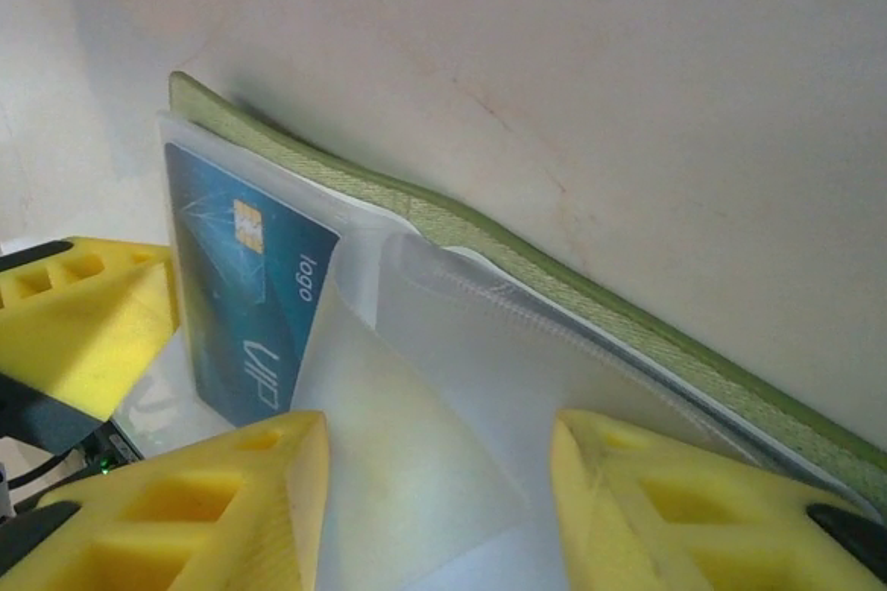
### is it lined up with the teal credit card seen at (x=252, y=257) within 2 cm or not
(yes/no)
No.

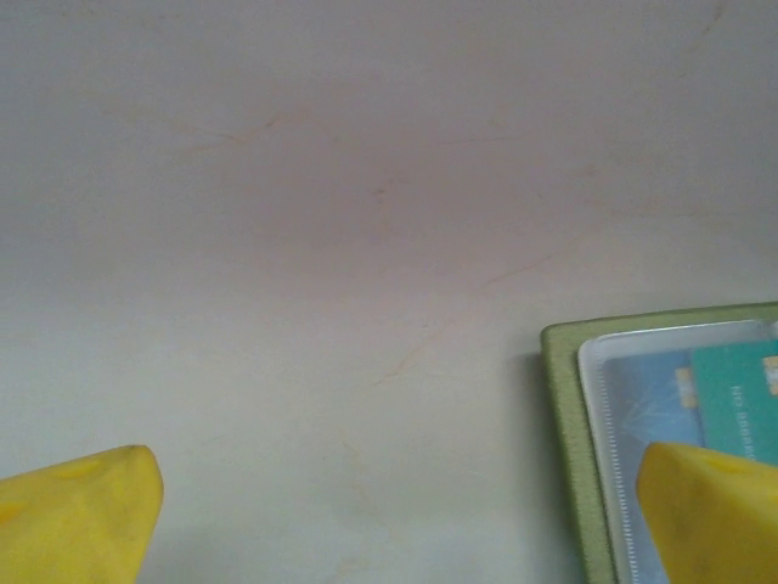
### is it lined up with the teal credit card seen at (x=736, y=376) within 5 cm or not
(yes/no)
No.

